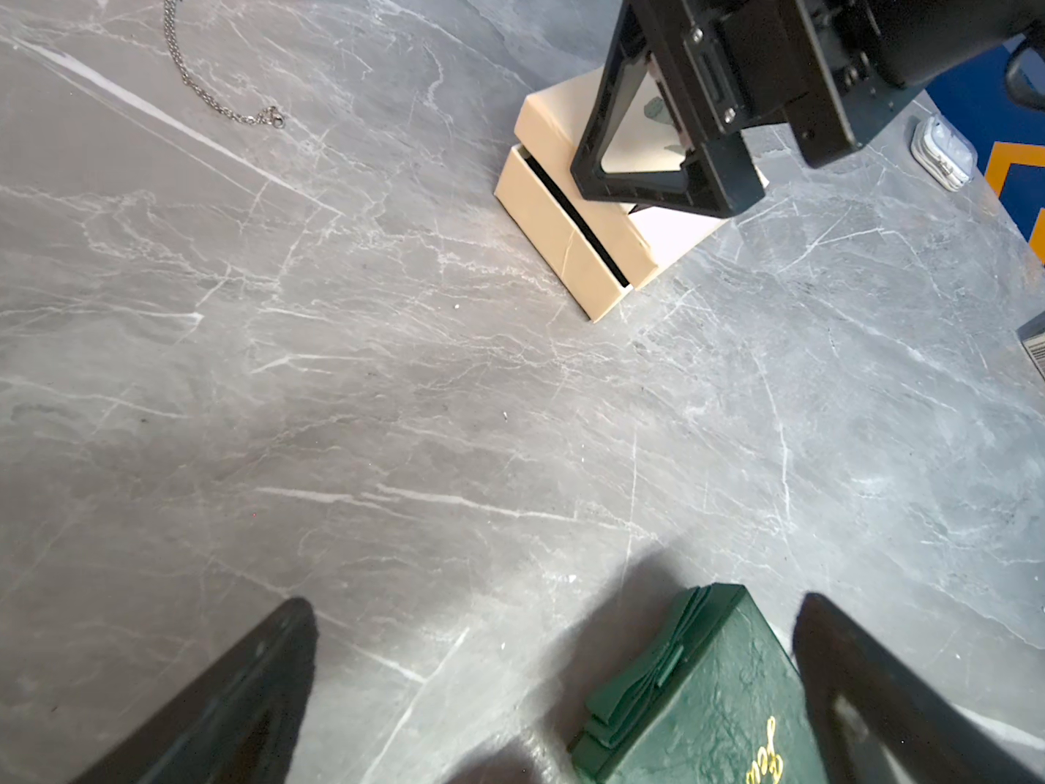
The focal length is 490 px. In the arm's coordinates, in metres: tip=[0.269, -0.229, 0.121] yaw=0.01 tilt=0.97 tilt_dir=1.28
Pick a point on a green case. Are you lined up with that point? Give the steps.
Green case: pixel (699, 695)
Going straight down, the gripper lands at: (447, 606)
Error right in the image ≈ 0.084 m
Error up in the image ≈ -0.027 m
Image right, in the arm's axes = (cos(yaw), sin(yaw)) = (cos(0.01), sin(0.01)) = (1.000, 0.010)
Image up, in the arm's axes = (-sin(yaw), cos(yaw)) = (-0.010, 1.000)
Move = error right × image right + error up × image up = 0.084 × (1.000, 0.010) + (-0.027) × (-0.010, 1.000) = (0.084, -0.026) m
Target = tip + move = (0.269, -0.229) + (0.084, -0.026) = (0.353, -0.255) m
Distance to move = √(0.084² + (-0.026)²) = 0.088 m
Lined up (within 0.02 m)? 0.088 ≥ 0.02, so no
